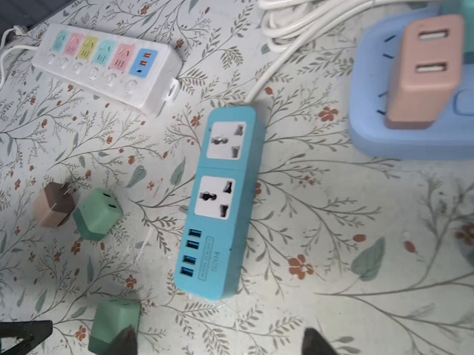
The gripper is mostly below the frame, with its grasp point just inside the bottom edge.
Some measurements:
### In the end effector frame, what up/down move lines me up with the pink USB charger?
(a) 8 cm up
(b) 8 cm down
(a)

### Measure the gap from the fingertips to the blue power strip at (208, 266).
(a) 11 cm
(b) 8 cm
(a)

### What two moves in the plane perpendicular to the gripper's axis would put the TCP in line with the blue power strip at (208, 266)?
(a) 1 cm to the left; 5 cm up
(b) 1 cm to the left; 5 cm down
(b)

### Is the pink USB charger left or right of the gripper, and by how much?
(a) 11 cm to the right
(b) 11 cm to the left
(a)

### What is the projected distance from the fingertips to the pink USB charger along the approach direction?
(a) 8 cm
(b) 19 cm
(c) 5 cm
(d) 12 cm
(a)

